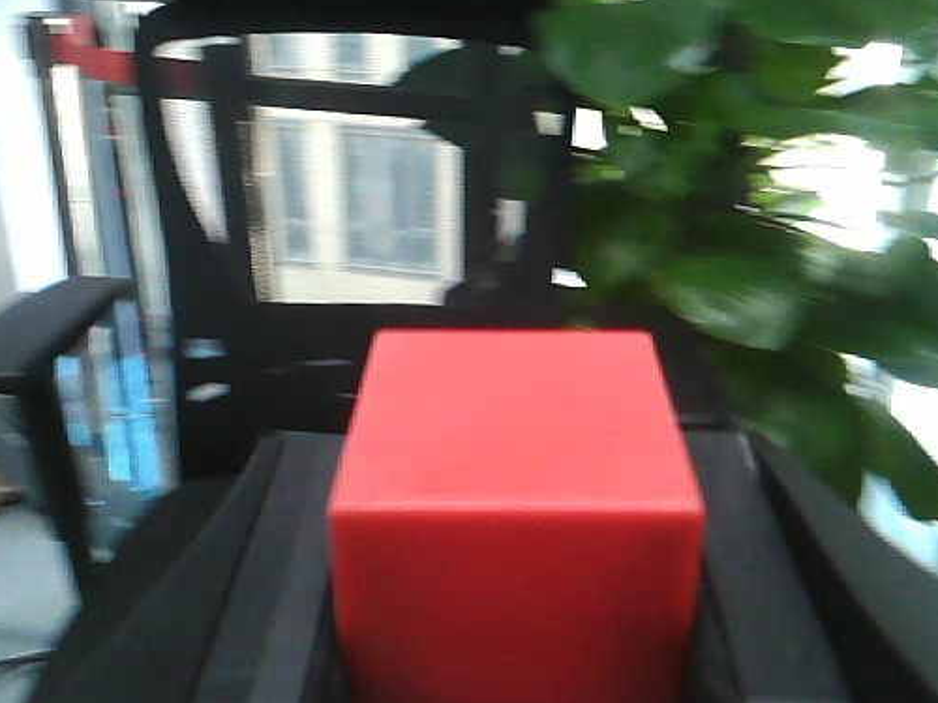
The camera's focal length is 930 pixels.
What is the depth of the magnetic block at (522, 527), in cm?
7.8
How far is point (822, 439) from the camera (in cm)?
98.4
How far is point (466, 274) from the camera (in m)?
1.050
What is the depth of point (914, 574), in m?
0.079
